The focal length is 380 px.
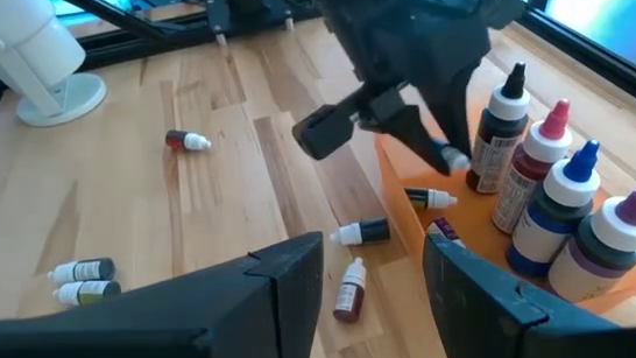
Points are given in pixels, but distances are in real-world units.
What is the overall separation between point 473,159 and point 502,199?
0.05m

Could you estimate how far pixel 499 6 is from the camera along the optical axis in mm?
245

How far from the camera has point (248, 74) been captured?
20.35 inches

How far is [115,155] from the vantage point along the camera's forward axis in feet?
1.41

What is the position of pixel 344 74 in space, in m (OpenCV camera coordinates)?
(0.035, -0.136, 0.493)

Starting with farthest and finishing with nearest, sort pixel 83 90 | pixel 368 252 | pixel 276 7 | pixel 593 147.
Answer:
pixel 276 7, pixel 83 90, pixel 368 252, pixel 593 147

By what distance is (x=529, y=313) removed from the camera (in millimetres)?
59

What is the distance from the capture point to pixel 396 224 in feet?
1.05

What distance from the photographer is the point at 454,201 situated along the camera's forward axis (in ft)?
1.04

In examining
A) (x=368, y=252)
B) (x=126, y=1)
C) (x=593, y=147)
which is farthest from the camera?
(x=126, y=1)

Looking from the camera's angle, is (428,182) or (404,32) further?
(428,182)

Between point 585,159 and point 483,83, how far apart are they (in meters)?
0.27

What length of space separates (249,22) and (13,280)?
1.420 feet

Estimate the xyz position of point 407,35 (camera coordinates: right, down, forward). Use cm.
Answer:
(5.0, -8.0, 21.0)

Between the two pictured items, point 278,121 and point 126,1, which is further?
point 126,1

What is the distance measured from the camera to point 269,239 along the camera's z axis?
1.072 ft

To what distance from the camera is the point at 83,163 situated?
426mm

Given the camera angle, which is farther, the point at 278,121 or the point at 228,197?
the point at 278,121

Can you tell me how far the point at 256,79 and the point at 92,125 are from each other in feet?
0.68

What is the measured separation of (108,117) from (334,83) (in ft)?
0.93

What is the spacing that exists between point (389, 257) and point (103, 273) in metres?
0.23

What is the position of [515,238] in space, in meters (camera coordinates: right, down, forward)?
(0.143, 0.043, 0.263)

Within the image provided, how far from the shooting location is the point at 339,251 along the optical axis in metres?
0.31
